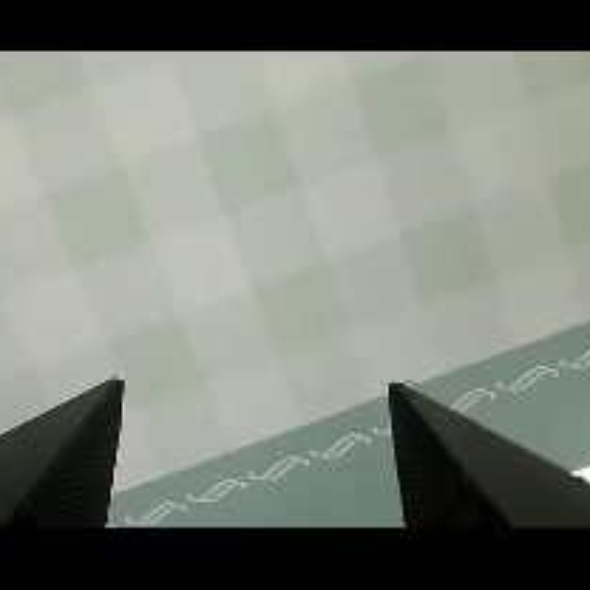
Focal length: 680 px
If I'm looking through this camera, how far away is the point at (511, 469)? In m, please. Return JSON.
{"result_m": 0.084}

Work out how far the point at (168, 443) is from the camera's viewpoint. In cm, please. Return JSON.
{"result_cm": 35.1}

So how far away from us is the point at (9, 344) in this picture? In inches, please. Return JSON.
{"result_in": 13.1}

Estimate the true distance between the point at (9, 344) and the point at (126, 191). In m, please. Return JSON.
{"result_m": 0.096}

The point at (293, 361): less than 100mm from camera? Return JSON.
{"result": false}

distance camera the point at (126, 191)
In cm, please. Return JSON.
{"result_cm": 32.5}

